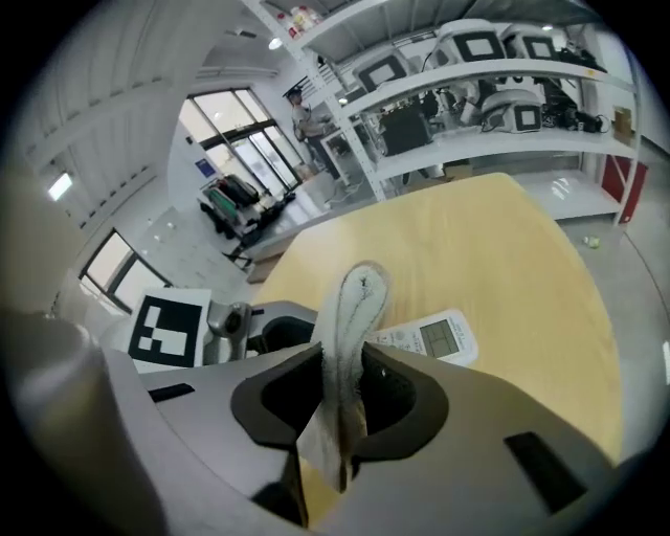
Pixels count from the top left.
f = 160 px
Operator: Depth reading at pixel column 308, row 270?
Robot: Maybe 333 millimetres.
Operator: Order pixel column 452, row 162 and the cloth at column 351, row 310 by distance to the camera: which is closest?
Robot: The cloth at column 351, row 310.
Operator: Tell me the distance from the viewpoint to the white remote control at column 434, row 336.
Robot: 112 millimetres or so.
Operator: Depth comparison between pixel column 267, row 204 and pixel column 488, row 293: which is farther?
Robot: Pixel column 267, row 204 is further.
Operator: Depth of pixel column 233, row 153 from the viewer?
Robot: Maybe 3302 millimetres.
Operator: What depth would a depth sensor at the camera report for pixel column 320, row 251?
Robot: Somewhere near 360 millimetres.
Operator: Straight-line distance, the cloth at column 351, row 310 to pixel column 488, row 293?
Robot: ~142 millimetres
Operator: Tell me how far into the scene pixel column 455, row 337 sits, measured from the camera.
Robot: The depth is 102 millimetres.
